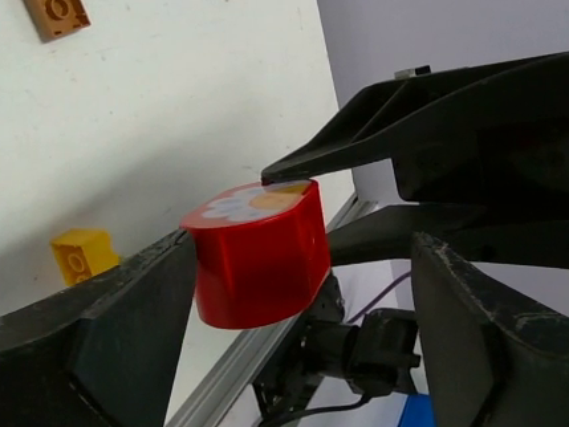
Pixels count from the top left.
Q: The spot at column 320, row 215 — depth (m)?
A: 0.177 metres.
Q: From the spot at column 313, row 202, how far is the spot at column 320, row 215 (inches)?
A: 0.3 inches.
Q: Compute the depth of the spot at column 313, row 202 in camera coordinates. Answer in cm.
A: 17.2 centimetres.
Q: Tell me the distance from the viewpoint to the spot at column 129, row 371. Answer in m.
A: 0.103 metres.
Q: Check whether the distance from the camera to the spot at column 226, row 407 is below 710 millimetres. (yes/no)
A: Yes.
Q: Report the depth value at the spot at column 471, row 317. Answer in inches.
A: 3.4 inches.
